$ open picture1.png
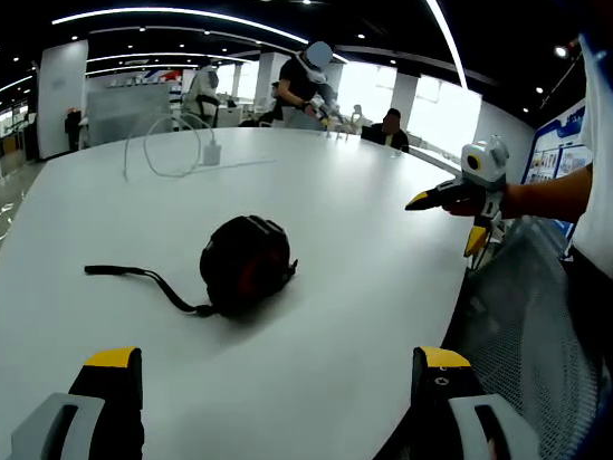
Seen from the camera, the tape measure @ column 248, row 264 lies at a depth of 7.2 inches.
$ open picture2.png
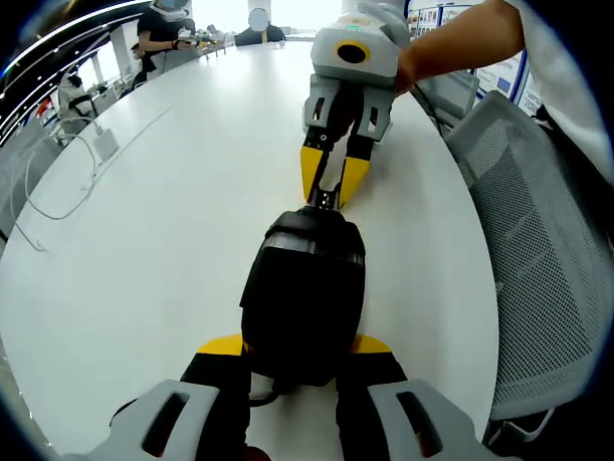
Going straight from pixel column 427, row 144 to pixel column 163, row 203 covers 15.5 inches.
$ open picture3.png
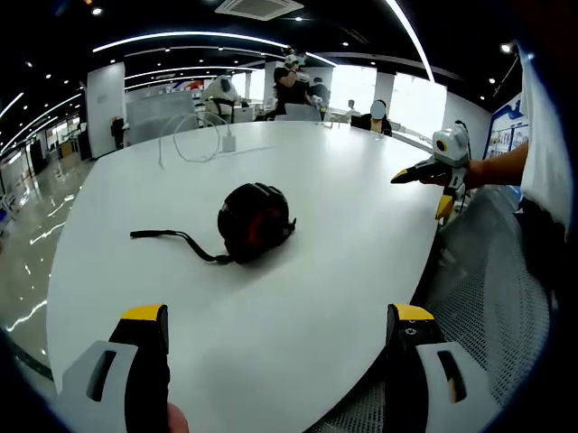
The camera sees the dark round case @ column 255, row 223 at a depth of 7.7 inches.
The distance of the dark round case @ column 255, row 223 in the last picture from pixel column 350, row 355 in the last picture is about 6.8 inches.
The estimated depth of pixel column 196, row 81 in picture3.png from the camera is 190.2 inches.
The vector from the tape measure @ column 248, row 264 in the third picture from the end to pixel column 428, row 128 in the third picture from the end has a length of 229.3 inches.
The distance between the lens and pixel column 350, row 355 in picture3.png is 5.8 inches.
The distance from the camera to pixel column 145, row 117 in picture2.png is 14.0 inches.
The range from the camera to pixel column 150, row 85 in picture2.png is 23.7 inches.
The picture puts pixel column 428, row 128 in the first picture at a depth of 182.1 inches.
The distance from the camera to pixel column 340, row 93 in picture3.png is 194.3 inches.
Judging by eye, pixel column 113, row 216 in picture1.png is 12.0 inches from the camera.
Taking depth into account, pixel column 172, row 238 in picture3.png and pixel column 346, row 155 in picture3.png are 26.7 inches apart.
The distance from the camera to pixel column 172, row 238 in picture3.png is 9.9 inches.
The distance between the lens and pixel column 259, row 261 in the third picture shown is 9.5 inches.
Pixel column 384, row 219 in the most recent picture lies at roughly 13.7 inches from the camera.
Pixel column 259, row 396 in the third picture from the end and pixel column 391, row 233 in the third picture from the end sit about 14.9 inches from each other.
